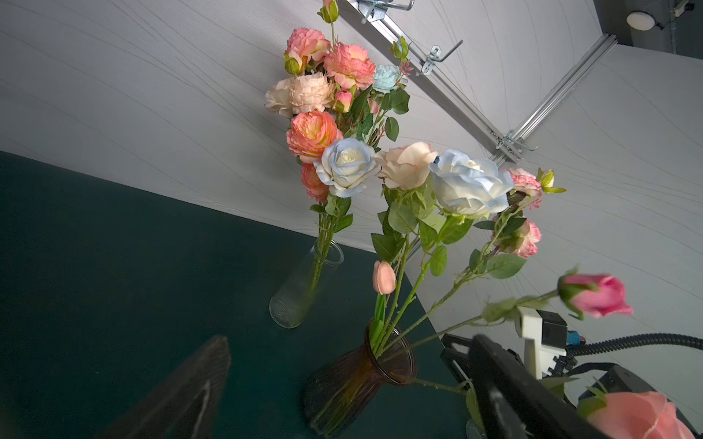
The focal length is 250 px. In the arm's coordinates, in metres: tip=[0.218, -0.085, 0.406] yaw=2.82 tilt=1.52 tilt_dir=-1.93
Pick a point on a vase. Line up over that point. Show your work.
Vase: pixel (345, 383)
Going straight down, the gripper lands: below the image
Error right in the image: about 0.170 m
Error up in the image: about 0.149 m
Image right, in the arm's axes = (cos(yaw), sin(yaw)) = (cos(2.82), sin(2.82)) = (-0.949, 0.316)
Image up, in the arm's axes = (-sin(yaw), cos(yaw)) = (-0.316, -0.949)
Move = error right * image right + error up * image up = 0.170 * (-0.949, 0.316) + 0.149 * (-0.316, -0.949) = (-0.208, -0.088) m
Goal = tip + move = (0.218, -0.085) + (-0.208, -0.088) = (0.010, -0.173) m
Distance to move = sqrt((-0.208)^2 + (-0.088)^2) = 0.226 m
Lined up to begin with (within 0.02 m)? 0.226 >= 0.02, so no
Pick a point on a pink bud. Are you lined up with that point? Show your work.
Pink bud: pixel (384, 275)
Going straight down, the gripper lands: below the image
Error right in the image: about 0.128 m
Error up in the image: about 0.203 m
Image right, in the arm's axes = (cos(yaw), sin(yaw)) = (cos(2.82), sin(2.82)) = (-0.949, 0.316)
Image up, in the arm's axes = (-sin(yaw), cos(yaw)) = (-0.316, -0.949)
Move = error right * image right + error up * image up = 0.128 * (-0.949, 0.316) + 0.203 * (-0.316, -0.949) = (-0.186, -0.152) m
Goal = tip + move = (0.218, -0.085) + (-0.186, -0.152) = (0.032, -0.237) m
Distance to move = sqrt((-0.186)^2 + (-0.152)^2) = 0.240 m
Lined up (within 0.02 m)? 0.240 >= 0.02, so no
